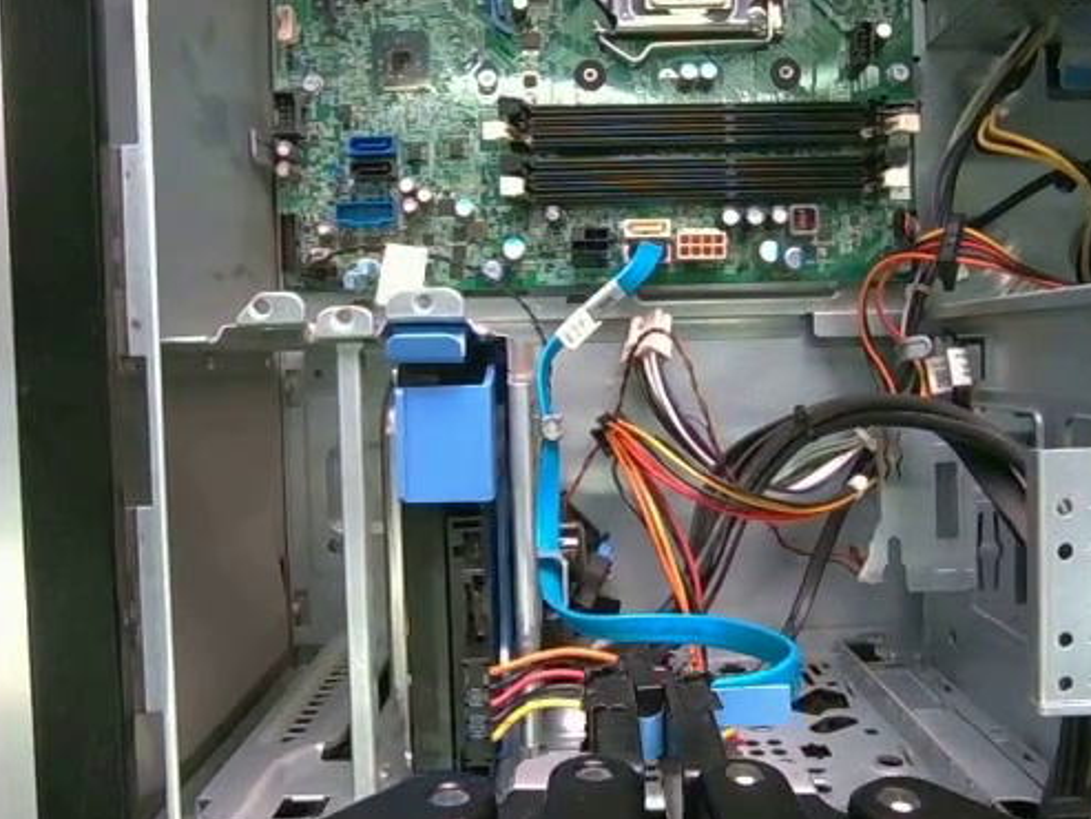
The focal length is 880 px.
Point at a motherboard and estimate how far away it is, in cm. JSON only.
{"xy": [563, 49], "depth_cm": 33.9}
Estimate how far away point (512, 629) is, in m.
0.210
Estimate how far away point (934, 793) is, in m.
0.110
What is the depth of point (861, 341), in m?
0.355
